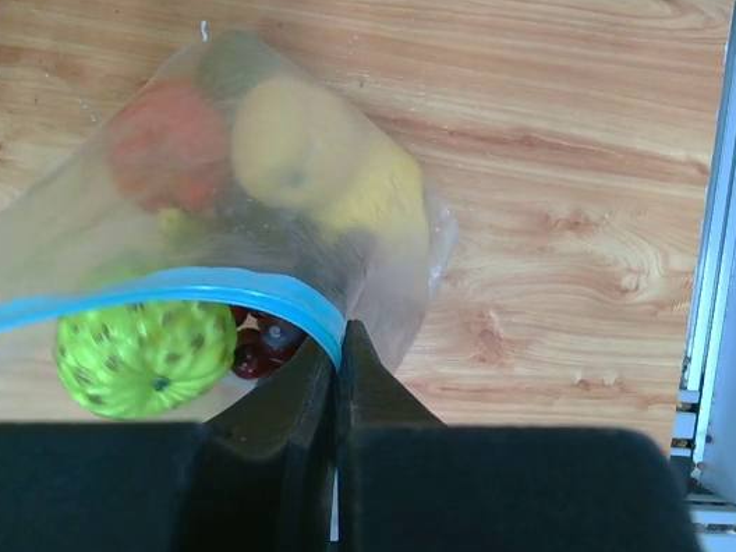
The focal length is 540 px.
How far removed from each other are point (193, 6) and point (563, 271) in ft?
1.041

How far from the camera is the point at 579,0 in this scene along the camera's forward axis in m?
0.383

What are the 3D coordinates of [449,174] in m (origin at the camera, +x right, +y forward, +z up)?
(0.058, 0.383, 0.072)

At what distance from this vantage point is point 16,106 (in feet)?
1.133

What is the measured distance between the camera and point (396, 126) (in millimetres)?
376

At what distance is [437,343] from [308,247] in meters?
0.134

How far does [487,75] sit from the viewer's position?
38.0cm

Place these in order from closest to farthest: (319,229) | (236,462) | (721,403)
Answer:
(236,462) < (319,229) < (721,403)

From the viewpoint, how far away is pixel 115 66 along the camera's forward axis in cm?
35.0

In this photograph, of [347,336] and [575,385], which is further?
[575,385]

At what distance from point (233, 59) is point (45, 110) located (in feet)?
0.421

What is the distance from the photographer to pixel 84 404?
230 mm

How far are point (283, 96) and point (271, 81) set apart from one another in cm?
1.4

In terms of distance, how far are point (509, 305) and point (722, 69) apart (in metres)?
0.241

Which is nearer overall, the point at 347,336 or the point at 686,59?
the point at 347,336

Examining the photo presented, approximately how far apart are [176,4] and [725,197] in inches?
17.23

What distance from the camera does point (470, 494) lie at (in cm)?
3.1

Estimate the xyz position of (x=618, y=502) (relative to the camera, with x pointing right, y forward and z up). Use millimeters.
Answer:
(14, 31, -13)

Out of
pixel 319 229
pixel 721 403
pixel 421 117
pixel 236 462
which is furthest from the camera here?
pixel 721 403

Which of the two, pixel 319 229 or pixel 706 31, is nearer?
pixel 319 229

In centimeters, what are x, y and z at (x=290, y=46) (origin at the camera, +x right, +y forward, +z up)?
(-5.2, 36.3, 15.6)

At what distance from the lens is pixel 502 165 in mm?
387

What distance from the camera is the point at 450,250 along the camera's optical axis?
0.386m
